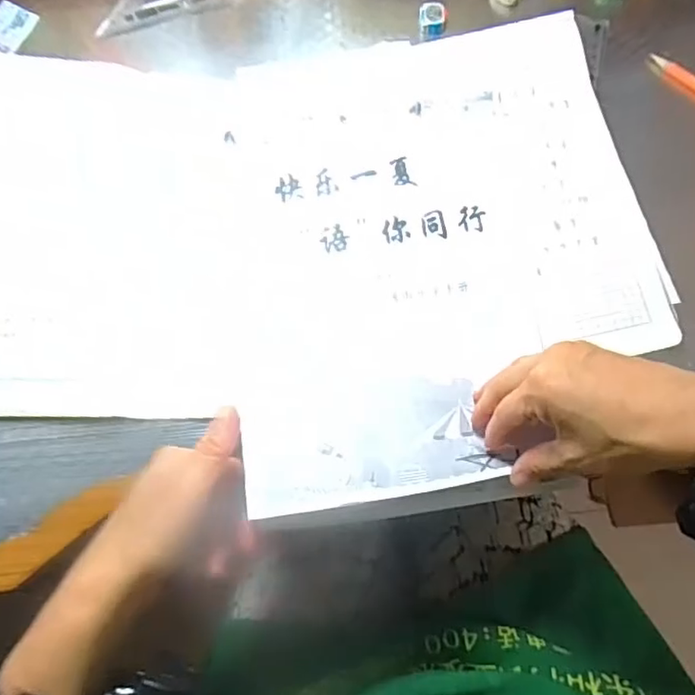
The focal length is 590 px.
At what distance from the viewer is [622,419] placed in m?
0.283

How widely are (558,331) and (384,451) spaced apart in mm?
146

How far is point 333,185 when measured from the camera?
0.428m

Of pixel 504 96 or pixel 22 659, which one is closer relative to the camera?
pixel 22 659

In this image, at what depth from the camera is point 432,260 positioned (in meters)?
0.415

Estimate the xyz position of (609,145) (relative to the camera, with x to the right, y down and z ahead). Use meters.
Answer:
(0.193, -0.149, 0.430)

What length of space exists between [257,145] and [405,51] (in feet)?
0.438

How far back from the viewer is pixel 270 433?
0.374m

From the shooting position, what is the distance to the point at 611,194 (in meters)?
0.422

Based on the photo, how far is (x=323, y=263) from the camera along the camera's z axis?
1.373 feet

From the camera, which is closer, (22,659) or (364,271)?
(22,659)

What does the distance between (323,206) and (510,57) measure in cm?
18.2

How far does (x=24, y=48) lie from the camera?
0.488 m

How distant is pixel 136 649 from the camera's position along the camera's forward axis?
0.313 metres

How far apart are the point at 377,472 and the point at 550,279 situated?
0.595 ft

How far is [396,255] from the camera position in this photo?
41.6 cm

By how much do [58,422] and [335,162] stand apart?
0.852ft

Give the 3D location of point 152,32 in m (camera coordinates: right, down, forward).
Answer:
(-0.155, -0.252, 0.483)

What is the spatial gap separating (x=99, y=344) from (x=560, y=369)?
294 mm

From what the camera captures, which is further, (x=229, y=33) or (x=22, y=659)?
(x=229, y=33)

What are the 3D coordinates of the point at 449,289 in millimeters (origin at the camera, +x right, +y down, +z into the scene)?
(71, -40, 412)

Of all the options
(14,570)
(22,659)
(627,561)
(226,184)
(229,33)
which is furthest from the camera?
(627,561)

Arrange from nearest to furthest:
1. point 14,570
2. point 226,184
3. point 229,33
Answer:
point 14,570 < point 226,184 < point 229,33
